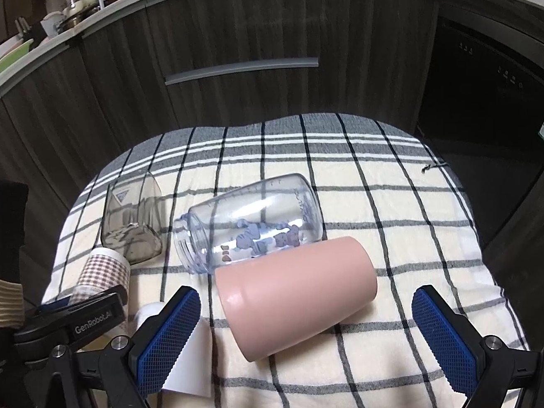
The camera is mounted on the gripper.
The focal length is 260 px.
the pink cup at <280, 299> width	6 centimetres
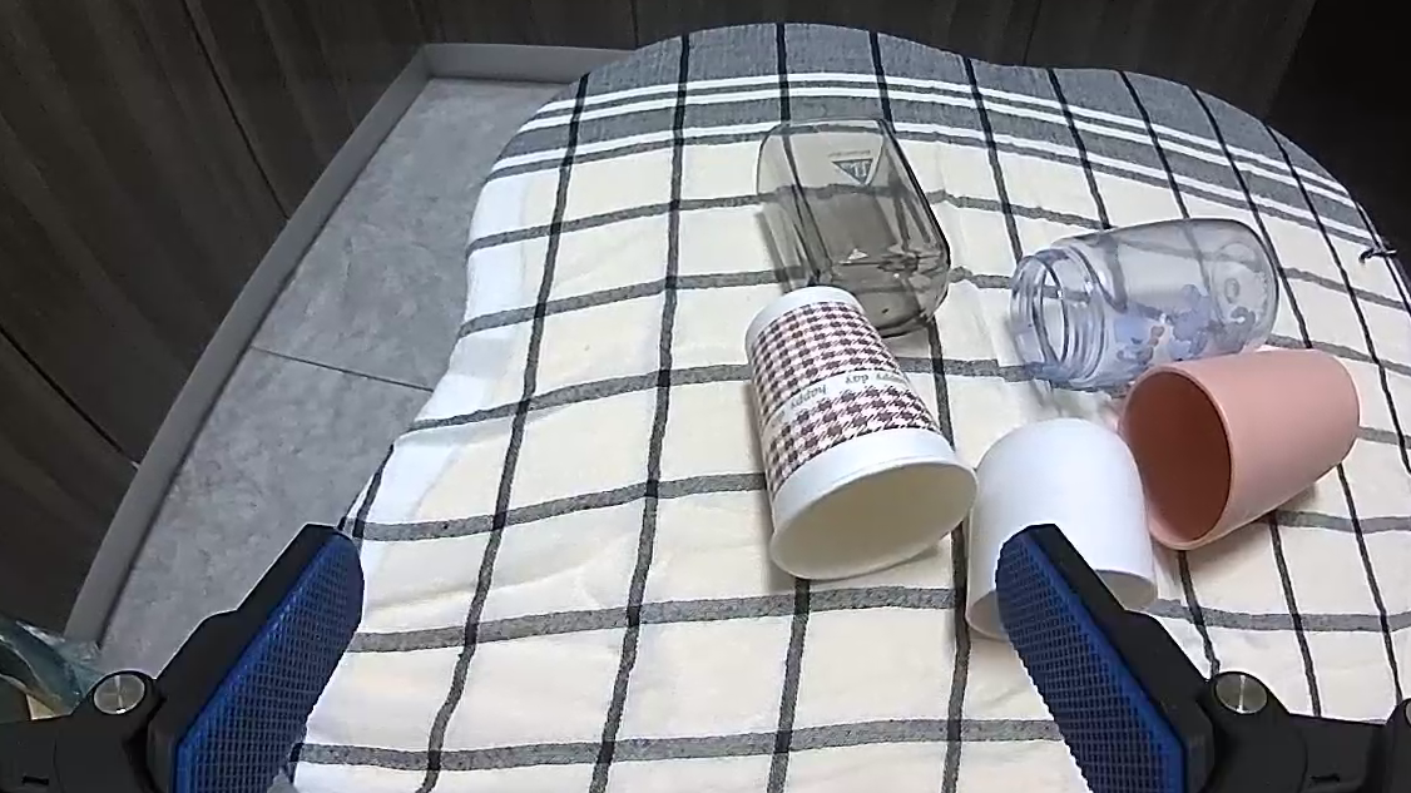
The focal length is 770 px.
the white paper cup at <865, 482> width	6 centimetres
